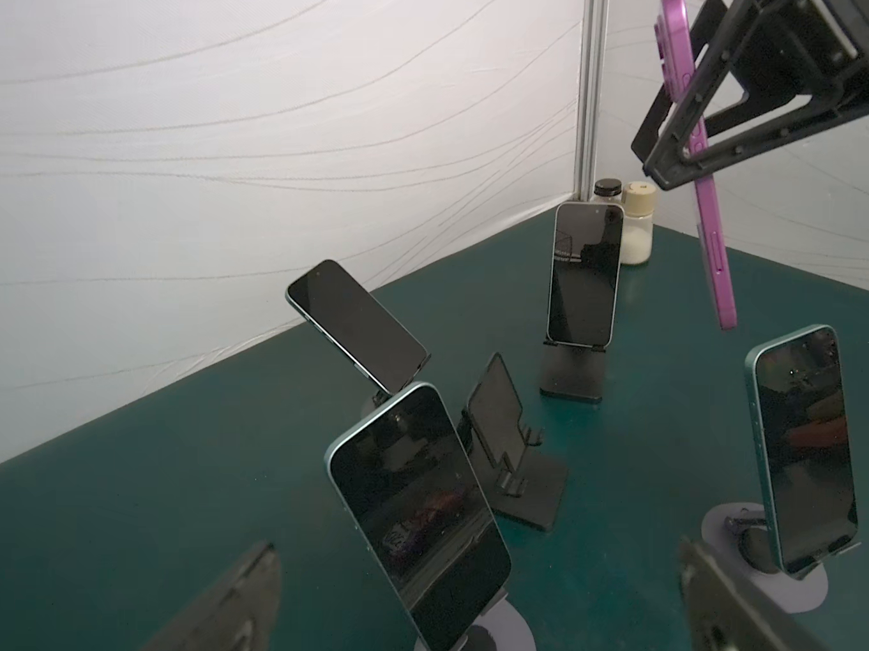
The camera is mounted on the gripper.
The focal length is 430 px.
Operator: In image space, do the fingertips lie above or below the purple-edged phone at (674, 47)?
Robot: Below.
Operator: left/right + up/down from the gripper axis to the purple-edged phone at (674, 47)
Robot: 0.082m right, then 0.103m up.
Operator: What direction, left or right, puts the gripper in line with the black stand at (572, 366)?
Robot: Right.
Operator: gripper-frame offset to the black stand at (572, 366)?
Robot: 0.119m right, then 0.188m down, then 0.377m forward.
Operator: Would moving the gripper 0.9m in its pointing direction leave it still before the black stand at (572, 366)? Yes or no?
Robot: No.
